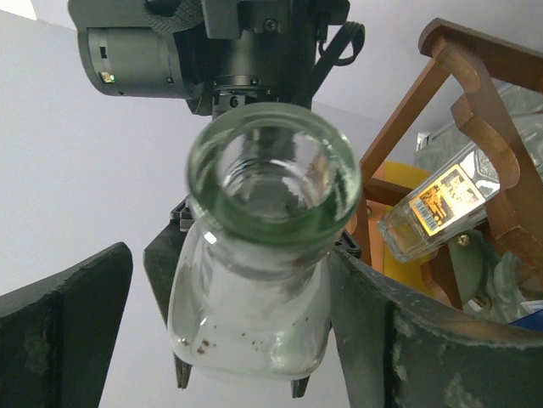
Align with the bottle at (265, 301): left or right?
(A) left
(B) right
B
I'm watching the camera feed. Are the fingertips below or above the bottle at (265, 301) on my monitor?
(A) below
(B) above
B
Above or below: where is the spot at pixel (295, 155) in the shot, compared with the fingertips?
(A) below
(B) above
B
